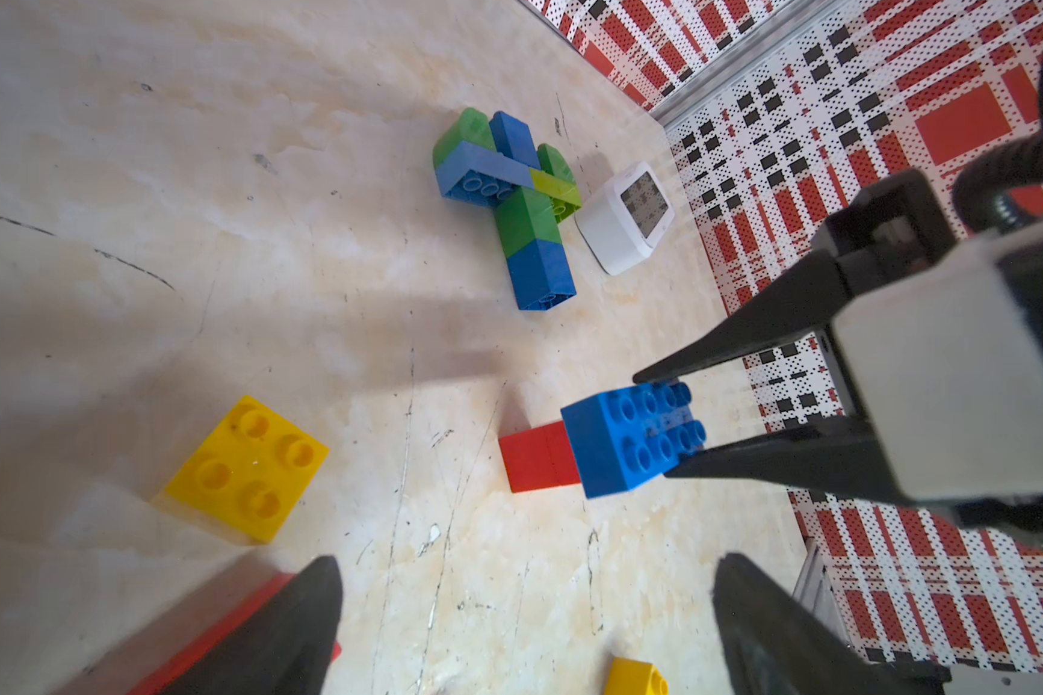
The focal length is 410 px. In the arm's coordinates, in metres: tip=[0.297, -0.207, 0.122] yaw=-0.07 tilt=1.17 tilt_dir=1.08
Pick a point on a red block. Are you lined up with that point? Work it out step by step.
Red block: at (538, 457)
Where the gripper would land if it went straight down: (336, 587)
Error right in the image ≈ 0.090 m
Error up in the image ≈ 0.061 m
Image right, in the arm's axes = (cos(yaw), sin(yaw)) = (cos(-0.07), sin(-0.07)) = (0.998, -0.070)
Image up, in the arm's axes = (-sin(yaw), cos(yaw)) = (0.070, 0.998)
Move = error right · image right + error up · image up = 0.090 · (0.998, -0.070) + 0.061 · (0.070, 0.998) = (0.094, 0.055) m
Goal = tip + move = (0.297, -0.207) + (0.094, 0.055) = (0.391, -0.152) m
Distance to move = √(0.094² + 0.055²) = 0.109 m
Lined up (within 0.02 m)? 0.109 ≥ 0.02, so no
